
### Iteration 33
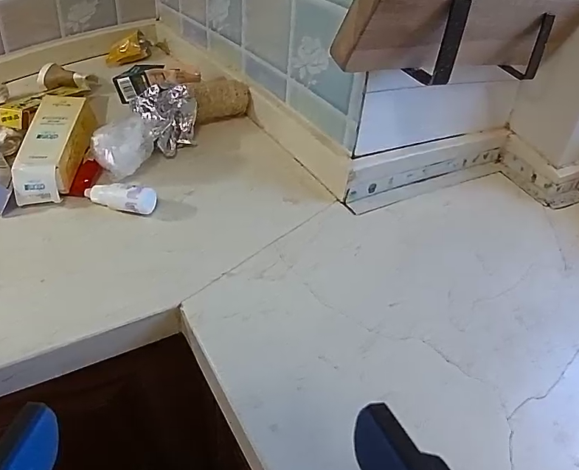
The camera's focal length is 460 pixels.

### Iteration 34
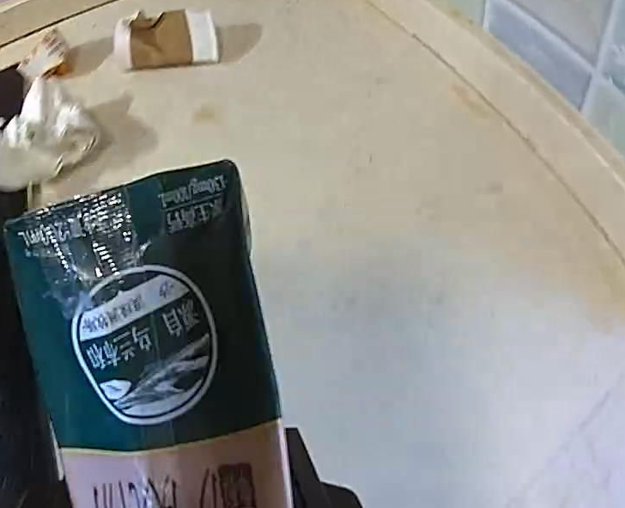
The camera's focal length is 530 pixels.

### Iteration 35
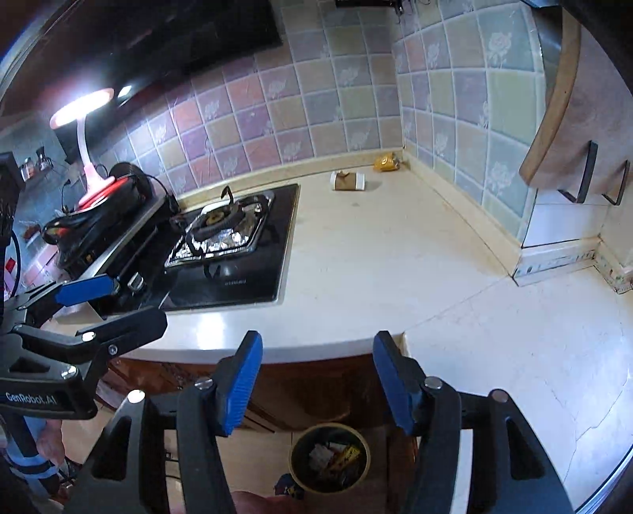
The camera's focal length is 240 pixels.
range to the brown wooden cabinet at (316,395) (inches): 17.2
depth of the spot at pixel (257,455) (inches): 28.1
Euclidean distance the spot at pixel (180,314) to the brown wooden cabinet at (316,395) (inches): 11.8
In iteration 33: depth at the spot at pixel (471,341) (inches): 12.7
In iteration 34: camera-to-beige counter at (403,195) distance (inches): 11.8
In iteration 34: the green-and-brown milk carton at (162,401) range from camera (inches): 3.5
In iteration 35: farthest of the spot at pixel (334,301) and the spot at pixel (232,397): spot at pixel (334,301)
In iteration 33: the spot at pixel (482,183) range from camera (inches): 19.1
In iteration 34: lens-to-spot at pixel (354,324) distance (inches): 9.9
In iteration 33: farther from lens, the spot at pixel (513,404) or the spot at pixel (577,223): spot at pixel (577,223)
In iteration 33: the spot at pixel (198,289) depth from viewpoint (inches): 13.1
